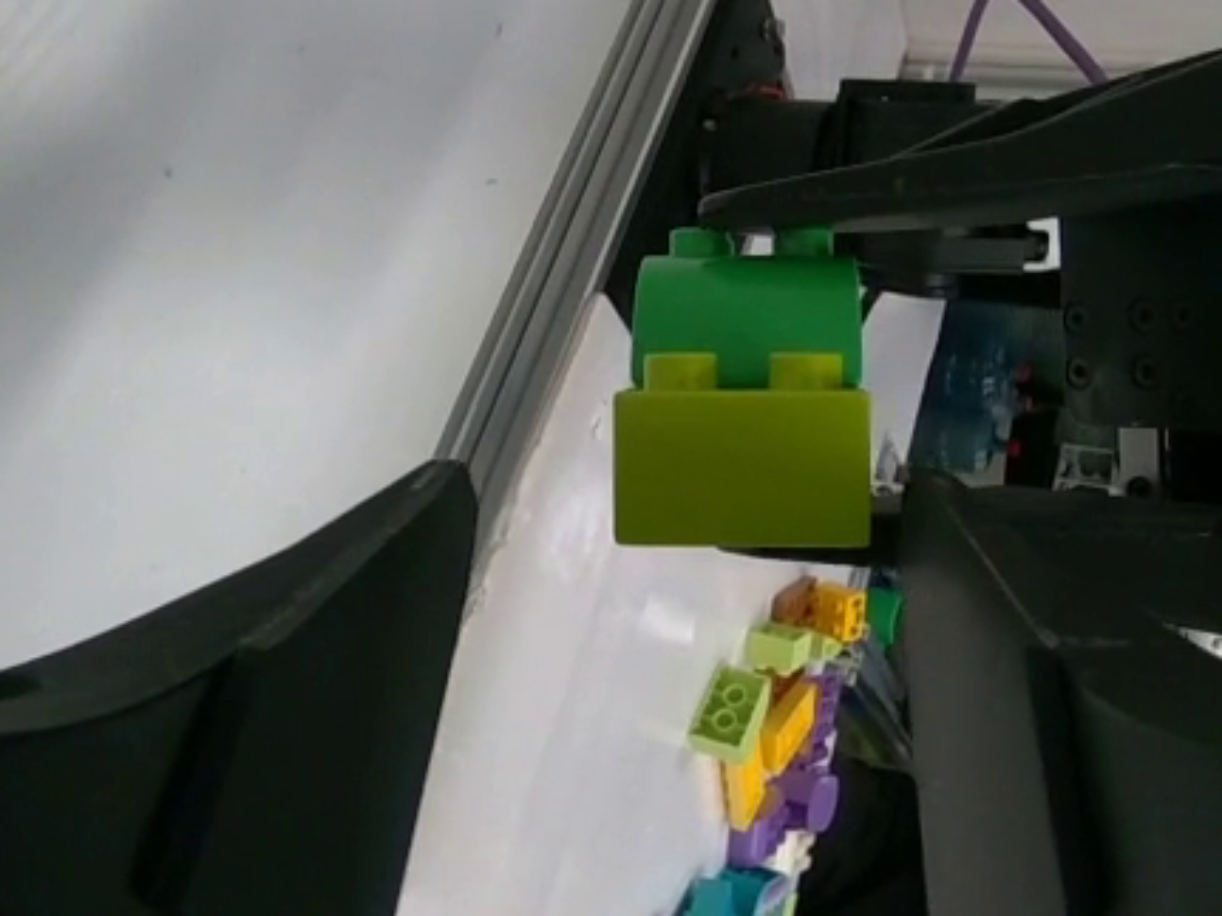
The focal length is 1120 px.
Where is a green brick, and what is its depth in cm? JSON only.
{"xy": [724, 730], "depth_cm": 62.3}
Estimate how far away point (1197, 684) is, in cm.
7.6
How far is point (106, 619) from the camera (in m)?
0.258
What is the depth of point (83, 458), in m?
0.247
